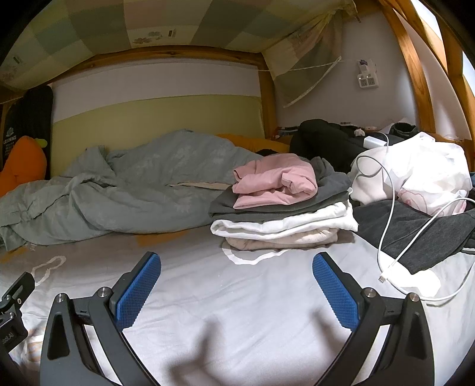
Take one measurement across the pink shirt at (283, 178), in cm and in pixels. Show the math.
Physical size ~ 12.6 cm
Edge pixels: (235, 183), (315, 176)
Size in pixels = sqrt((315 - 235)**2 + (183 - 176)**2) = 80 px
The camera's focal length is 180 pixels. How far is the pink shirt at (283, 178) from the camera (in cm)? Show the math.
Distance = focal length * physical size / size in pixels = 180 * 12.6 / 80 = 28.4 cm
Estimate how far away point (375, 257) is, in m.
0.204
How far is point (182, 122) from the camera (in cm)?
96.3
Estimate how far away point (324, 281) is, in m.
0.088
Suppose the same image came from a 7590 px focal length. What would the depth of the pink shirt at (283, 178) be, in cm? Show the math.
Distance = focal length * physical size / size in pixels = 7590 * 12.6 / 80 = 1195.4 cm
